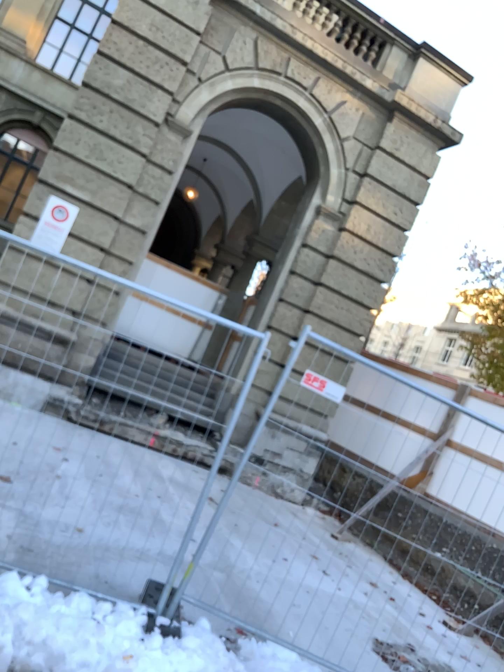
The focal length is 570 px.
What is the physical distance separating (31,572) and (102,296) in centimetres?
196

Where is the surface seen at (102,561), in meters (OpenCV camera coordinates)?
(-1.09, 1.70, 4.14)

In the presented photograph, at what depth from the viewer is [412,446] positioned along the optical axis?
139 inches

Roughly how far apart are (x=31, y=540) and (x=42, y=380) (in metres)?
1.40

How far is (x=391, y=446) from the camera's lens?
3551 millimetres

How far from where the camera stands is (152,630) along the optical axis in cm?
328

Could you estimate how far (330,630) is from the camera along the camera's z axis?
3994 millimetres

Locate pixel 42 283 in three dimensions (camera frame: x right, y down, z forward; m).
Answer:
(-1.22, -0.26, 3.30)

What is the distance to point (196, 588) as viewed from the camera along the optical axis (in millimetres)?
4195

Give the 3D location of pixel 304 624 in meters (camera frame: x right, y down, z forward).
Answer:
(0.39, 2.18, 4.17)

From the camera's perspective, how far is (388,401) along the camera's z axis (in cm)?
356

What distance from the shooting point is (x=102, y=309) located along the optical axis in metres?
3.35

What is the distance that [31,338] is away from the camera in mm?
3309

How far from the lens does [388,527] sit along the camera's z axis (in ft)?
11.6
